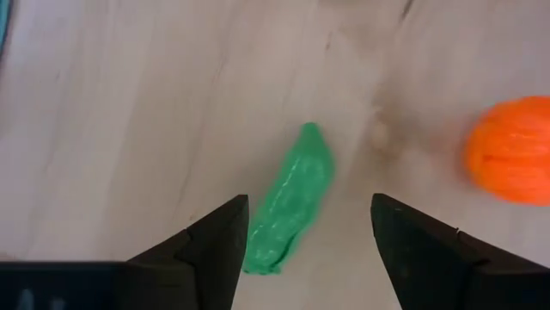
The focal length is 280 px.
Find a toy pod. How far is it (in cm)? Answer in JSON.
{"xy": [290, 200], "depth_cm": 14.4}
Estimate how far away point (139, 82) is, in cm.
17.4
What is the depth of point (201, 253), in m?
0.072
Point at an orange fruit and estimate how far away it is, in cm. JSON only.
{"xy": [513, 150], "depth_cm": 12.8}
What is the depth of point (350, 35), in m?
0.161
